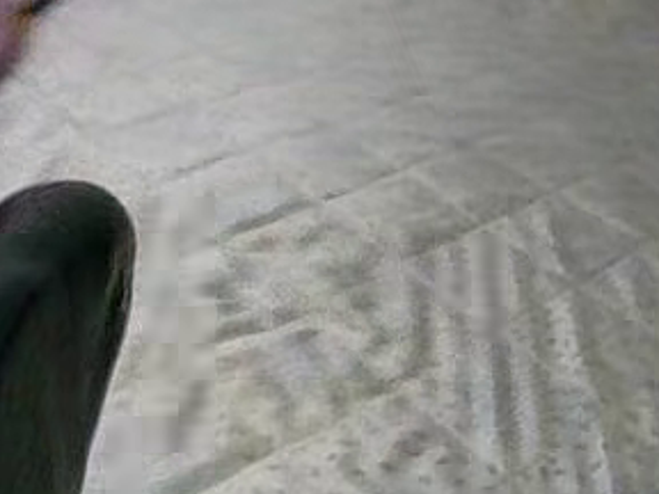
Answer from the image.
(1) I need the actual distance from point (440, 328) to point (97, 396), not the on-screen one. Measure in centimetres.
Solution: 55.9
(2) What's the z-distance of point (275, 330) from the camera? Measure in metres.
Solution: 0.629
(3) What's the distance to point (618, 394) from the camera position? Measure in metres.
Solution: 0.612
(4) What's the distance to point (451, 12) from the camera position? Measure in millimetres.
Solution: 1089
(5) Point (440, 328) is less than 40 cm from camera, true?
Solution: No.
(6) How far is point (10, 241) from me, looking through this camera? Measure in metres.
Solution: 0.084
